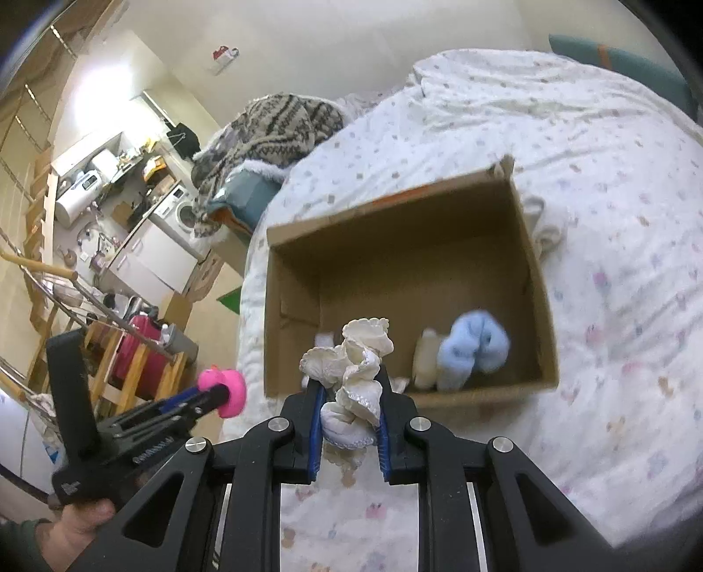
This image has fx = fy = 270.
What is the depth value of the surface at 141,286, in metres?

Close to 1.954 metres.

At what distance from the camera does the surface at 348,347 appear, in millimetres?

It's about 117 millimetres away.

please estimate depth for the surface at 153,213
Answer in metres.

I'd estimate 2.123 metres.

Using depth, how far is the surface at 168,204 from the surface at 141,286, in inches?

Estimated: 38.2 inches.

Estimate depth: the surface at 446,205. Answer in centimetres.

I'd say 23.9 centimetres.

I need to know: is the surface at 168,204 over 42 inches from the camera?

Yes

